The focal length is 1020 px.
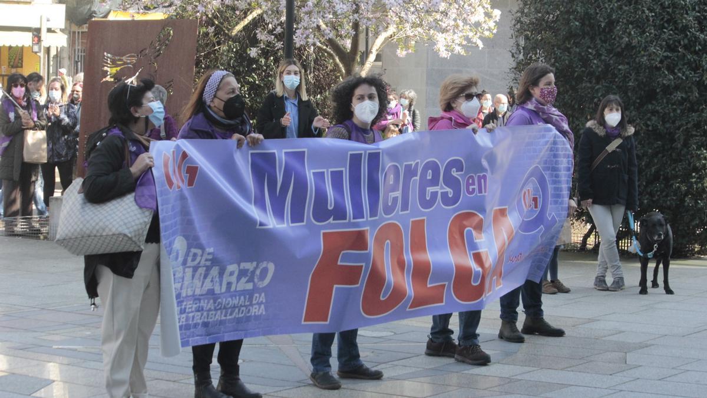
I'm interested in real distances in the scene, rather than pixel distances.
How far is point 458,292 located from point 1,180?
35.8ft

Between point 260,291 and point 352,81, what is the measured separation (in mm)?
1740

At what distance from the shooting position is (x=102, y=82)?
12.0 m

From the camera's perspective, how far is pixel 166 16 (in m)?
18.1

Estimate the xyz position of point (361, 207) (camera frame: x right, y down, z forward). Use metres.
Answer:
(0.05, 0.06, 6.55)

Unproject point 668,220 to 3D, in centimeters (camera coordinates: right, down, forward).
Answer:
(409, 28, 1318)

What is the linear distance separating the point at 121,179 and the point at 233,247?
2.83ft

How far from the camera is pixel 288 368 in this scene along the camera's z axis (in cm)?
702

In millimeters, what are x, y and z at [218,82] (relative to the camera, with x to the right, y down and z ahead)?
(-796, -683, 5980)

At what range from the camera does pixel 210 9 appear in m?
16.1

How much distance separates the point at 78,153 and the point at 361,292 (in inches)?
326

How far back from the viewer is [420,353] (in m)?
7.61

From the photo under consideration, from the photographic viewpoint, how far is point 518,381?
21.9 ft

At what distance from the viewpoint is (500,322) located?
9008 millimetres

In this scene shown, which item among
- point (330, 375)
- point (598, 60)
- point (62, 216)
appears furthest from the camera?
point (598, 60)

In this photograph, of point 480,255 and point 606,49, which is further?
point 606,49

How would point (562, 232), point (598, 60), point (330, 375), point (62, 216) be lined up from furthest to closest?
point (598, 60), point (562, 232), point (330, 375), point (62, 216)

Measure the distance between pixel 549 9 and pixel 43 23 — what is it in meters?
18.5

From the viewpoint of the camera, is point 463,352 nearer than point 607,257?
Yes

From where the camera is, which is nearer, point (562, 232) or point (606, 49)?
point (562, 232)

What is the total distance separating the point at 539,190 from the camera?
797cm

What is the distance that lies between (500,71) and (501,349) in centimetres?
2252

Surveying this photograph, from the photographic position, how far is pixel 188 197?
18.7 ft
